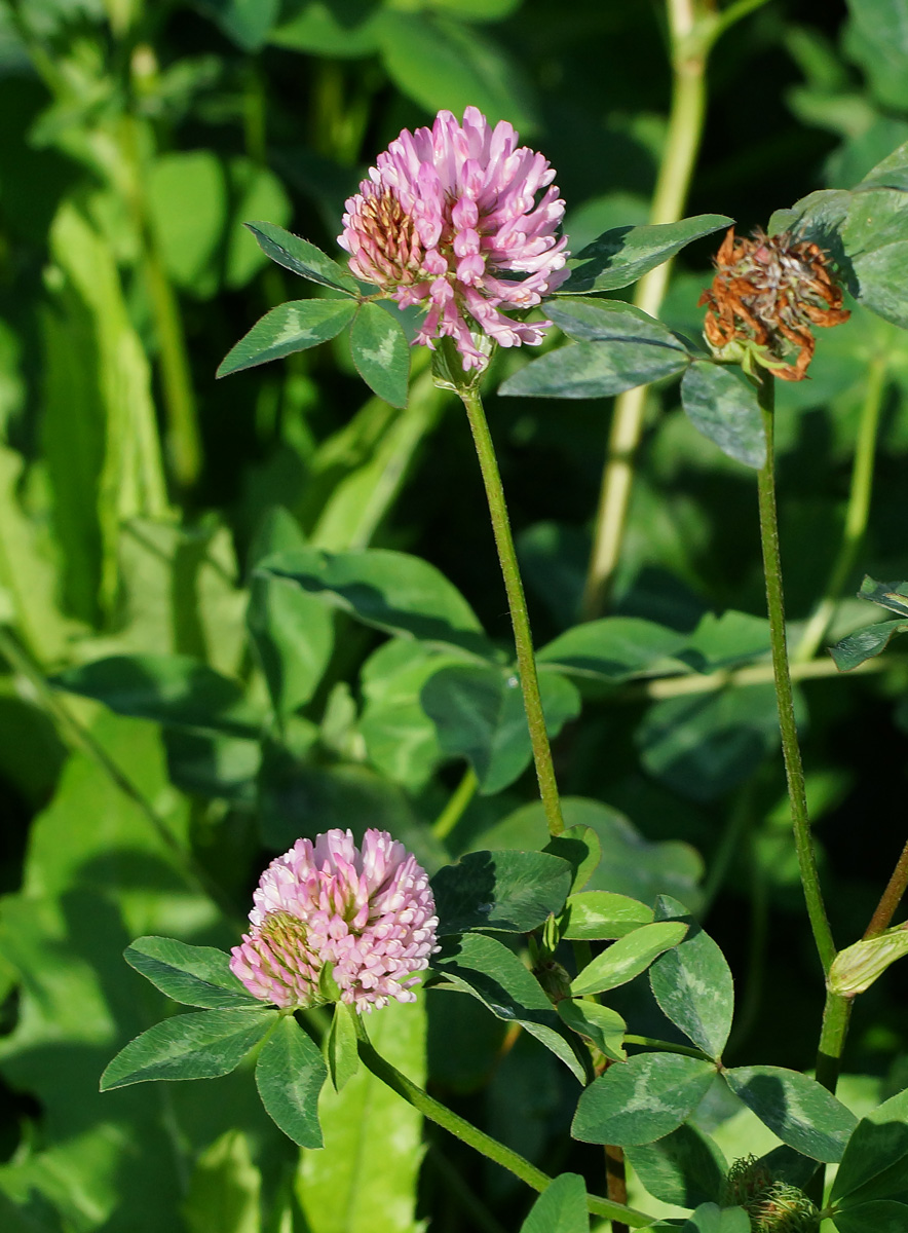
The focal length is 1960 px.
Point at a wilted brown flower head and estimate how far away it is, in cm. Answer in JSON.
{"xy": [770, 302], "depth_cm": 23.7}
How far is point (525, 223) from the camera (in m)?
0.240
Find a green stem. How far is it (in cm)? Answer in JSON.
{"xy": [786, 683], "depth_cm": 24.8}
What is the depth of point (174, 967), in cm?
24.9
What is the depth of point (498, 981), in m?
0.243
